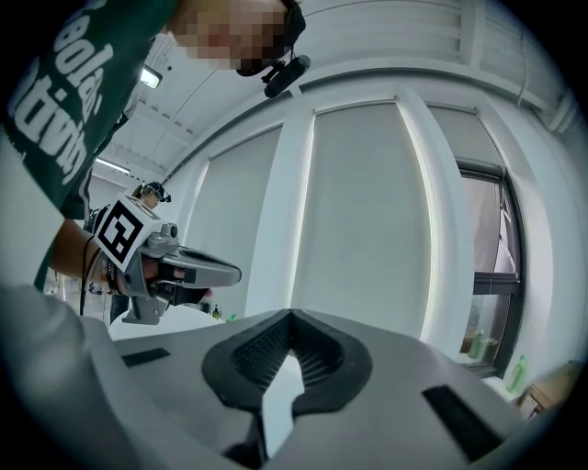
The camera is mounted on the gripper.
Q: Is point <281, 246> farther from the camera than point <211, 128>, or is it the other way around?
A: point <211, 128>
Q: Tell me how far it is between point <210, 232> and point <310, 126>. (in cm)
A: 134.4
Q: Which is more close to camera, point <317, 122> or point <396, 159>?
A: point <396, 159>
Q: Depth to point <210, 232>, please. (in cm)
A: 125.2
